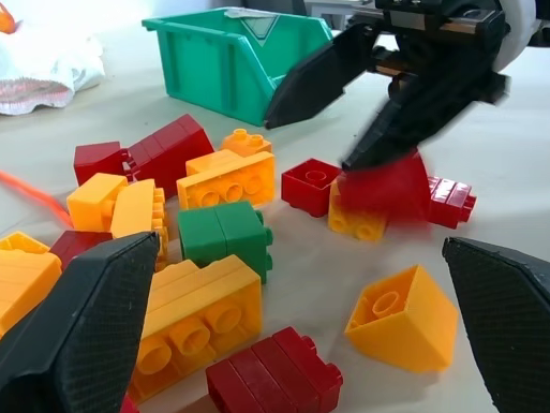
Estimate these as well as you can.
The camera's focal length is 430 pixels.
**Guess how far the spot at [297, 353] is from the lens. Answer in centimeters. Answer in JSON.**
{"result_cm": 15.0}

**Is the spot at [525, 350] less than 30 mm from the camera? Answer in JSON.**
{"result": false}

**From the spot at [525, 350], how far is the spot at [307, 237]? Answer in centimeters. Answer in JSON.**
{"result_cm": 17.1}

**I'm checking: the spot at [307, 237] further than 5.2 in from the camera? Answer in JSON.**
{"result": true}

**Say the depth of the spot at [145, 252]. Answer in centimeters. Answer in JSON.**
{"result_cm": 9.3}

